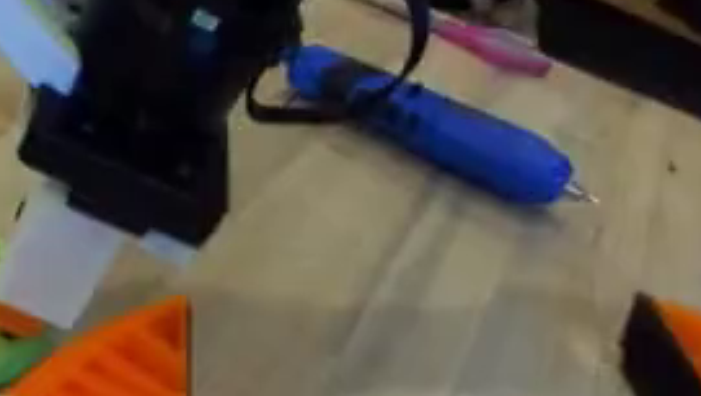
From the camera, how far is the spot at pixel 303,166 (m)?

0.612

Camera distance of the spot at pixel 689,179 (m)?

0.810

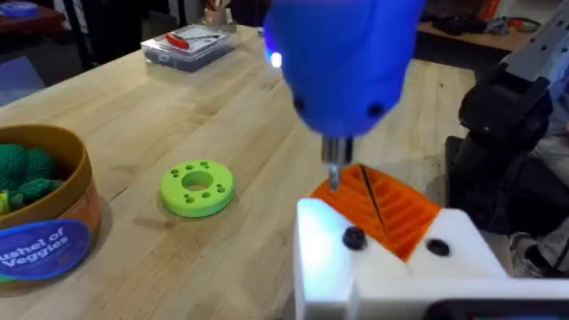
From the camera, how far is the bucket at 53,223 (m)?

0.258

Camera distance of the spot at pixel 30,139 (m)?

0.328

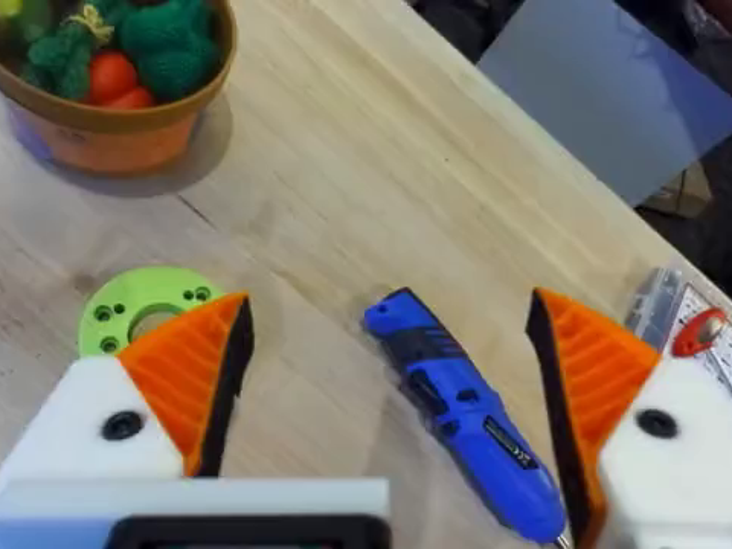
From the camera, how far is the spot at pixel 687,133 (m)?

1.434

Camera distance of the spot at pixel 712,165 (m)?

2.258

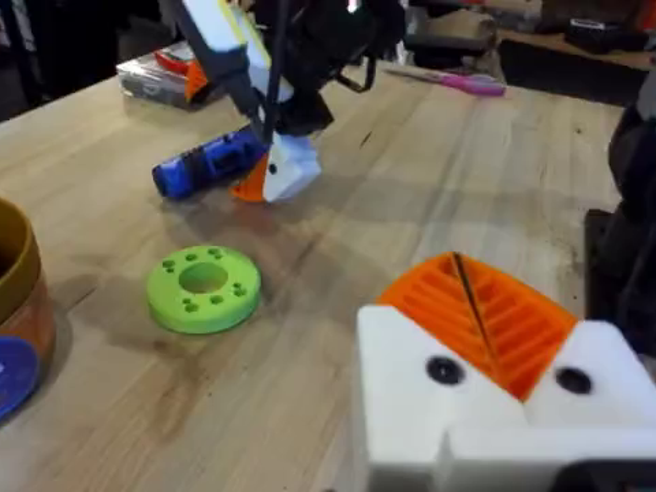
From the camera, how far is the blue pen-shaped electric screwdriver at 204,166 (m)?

0.517

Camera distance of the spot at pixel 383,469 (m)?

0.089

